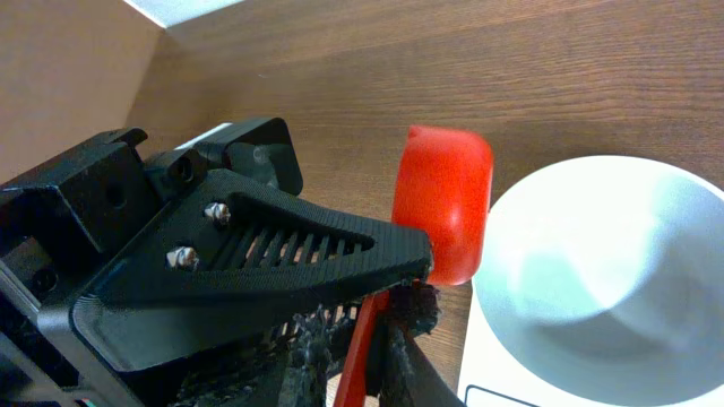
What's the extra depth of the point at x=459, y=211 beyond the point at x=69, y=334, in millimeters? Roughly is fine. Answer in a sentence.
The point at x=459, y=211 is farther from the camera than the point at x=69, y=334 by 28 mm.

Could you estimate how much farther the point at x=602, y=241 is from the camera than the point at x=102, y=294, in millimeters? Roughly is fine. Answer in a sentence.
With the point at x=102, y=294 set to zero depth, the point at x=602, y=241 sits at 140 mm.

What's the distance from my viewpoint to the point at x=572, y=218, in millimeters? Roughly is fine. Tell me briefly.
The point at x=572, y=218 sits 227 mm from the camera.

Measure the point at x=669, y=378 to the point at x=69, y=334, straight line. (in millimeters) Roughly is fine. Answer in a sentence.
Measured in 3D, the distance from the point at x=669, y=378 to the point at x=69, y=334 is 228 mm.

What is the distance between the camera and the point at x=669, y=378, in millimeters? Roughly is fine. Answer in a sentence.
The distance between the camera and the point at x=669, y=378 comes out to 166 mm.

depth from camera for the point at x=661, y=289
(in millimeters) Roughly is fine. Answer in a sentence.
The distance between the camera and the point at x=661, y=289 comes out to 196 mm.

